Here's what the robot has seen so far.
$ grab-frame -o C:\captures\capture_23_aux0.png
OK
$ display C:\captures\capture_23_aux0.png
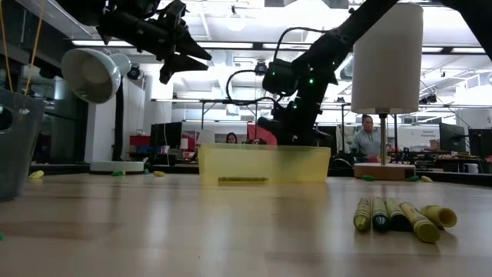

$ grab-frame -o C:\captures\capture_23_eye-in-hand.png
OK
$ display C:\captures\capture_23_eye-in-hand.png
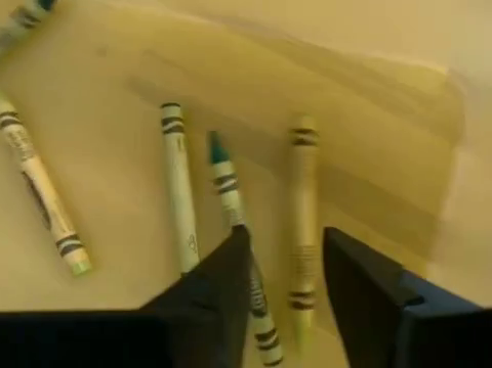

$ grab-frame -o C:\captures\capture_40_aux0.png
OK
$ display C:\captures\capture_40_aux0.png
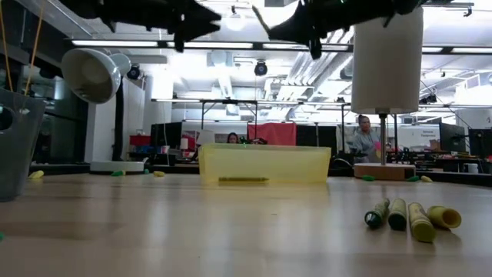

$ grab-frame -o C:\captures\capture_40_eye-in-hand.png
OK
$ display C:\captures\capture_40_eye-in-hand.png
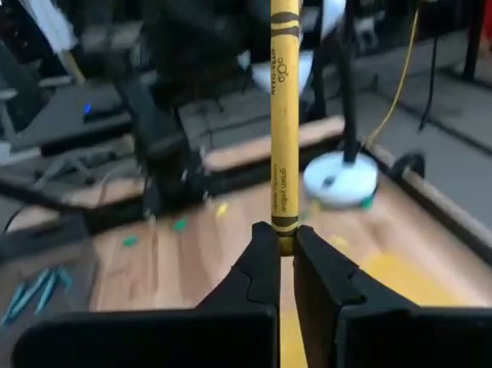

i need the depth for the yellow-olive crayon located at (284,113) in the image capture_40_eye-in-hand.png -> 3.8 inches
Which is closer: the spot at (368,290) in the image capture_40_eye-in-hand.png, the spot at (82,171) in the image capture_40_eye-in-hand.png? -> the spot at (368,290) in the image capture_40_eye-in-hand.png
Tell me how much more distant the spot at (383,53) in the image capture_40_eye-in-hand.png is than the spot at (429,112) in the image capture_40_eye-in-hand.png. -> 34.3 inches
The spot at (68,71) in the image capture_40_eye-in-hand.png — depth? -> 108.6 inches
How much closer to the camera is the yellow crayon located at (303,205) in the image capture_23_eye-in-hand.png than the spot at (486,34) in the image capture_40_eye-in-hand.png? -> 107.3 inches
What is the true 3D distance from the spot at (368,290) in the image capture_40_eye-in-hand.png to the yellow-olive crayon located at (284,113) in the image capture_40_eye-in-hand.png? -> 2.1 inches
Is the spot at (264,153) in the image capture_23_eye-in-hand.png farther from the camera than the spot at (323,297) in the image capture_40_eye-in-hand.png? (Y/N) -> Y
